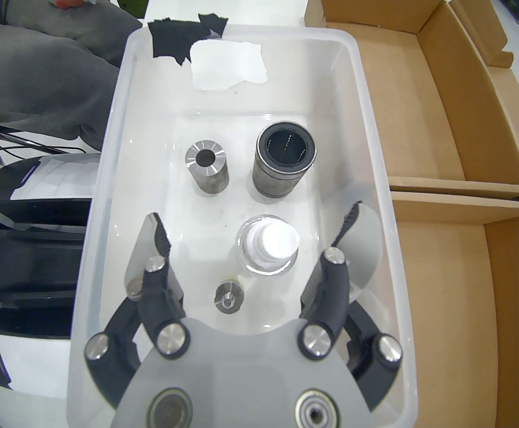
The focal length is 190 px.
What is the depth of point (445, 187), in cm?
16.3
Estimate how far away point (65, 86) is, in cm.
31.7
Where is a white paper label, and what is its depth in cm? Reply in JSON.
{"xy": [226, 67], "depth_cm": 19.0}
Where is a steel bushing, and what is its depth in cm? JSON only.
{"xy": [206, 165], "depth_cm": 18.6}
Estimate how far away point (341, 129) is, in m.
0.175
